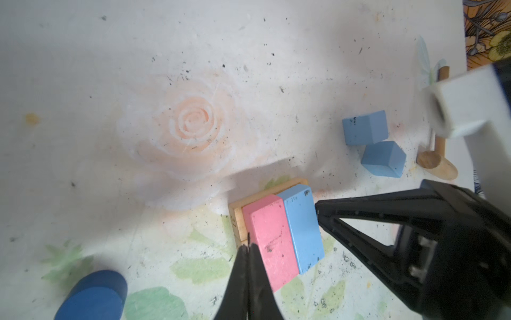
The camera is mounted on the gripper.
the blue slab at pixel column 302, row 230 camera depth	14cm
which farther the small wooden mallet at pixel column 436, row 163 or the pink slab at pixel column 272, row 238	the small wooden mallet
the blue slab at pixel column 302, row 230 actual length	6cm
